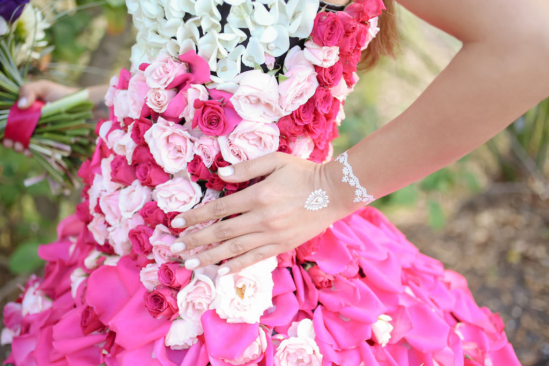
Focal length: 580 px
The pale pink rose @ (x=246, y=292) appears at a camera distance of 55.3 cm.
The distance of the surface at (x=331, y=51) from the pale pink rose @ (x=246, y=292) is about 24.2 cm.
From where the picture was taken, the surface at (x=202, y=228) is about 57.4 cm away.
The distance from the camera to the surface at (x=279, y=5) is 53.9 cm.
